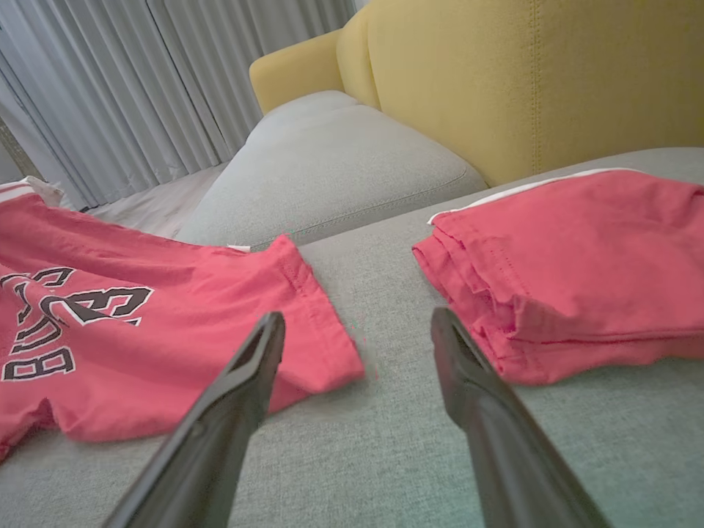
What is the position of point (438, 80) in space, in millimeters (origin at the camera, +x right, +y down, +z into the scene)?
(164, -350, 717)

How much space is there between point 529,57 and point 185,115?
3483 millimetres

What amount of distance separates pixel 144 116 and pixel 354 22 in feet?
8.308

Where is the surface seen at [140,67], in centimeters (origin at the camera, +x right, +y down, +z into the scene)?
(-175.8, -162.9, 309.0)

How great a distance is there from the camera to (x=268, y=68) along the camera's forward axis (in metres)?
2.478

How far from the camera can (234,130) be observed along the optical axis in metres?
3.405

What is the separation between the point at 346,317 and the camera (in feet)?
0.763

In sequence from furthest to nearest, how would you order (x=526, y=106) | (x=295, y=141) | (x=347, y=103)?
(x=347, y=103)
(x=295, y=141)
(x=526, y=106)

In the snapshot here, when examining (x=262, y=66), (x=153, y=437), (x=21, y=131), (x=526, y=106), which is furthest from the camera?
(x=21, y=131)

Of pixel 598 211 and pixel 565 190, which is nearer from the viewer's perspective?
pixel 598 211

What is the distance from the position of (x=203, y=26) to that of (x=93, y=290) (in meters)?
3.512

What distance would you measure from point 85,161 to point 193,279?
3.915 metres

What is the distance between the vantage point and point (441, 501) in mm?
126

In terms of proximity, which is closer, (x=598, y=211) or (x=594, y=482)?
(x=594, y=482)

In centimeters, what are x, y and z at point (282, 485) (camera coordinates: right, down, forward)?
(-3.0, 9.5, 14.7)

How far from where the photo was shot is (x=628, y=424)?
5.18 inches

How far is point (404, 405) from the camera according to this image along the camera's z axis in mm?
164

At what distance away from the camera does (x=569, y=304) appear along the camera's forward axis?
6.01 inches

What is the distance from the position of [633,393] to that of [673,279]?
0.052m

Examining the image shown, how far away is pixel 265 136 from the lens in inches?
49.84

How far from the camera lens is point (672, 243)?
0.170m

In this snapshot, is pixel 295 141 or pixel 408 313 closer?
pixel 408 313

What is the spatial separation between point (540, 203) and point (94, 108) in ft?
13.022
